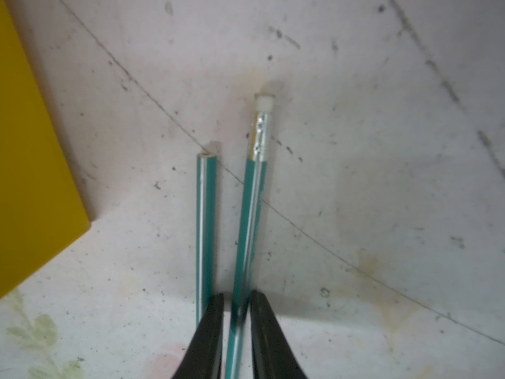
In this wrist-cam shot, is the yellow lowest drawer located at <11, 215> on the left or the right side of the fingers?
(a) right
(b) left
b

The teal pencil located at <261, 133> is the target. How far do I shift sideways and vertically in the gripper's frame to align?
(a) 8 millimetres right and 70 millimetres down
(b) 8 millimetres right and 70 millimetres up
b

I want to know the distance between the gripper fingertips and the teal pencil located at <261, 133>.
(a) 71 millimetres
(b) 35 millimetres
a

